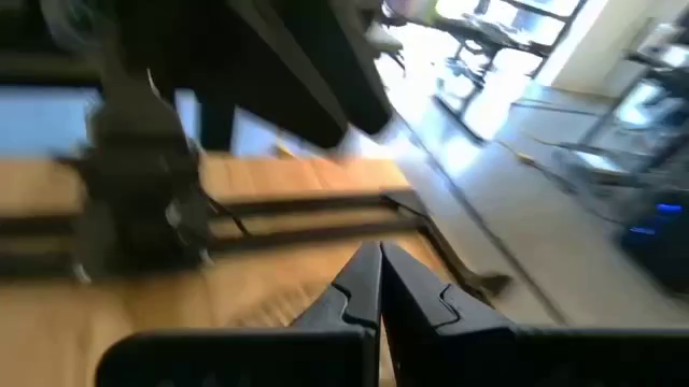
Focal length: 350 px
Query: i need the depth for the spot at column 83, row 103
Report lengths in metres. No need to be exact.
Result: I'd estimate 0.51 m.
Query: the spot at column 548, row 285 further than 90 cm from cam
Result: Yes
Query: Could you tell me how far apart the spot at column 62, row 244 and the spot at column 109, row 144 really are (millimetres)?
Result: Close to 140 mm.
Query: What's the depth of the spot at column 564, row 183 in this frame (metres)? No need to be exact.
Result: It's roughly 2.81 m from the lens.
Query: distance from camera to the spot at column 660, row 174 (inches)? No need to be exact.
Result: It's roughly 96 in from the lens.
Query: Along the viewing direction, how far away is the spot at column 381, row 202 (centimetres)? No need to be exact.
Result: Depth: 53 cm.
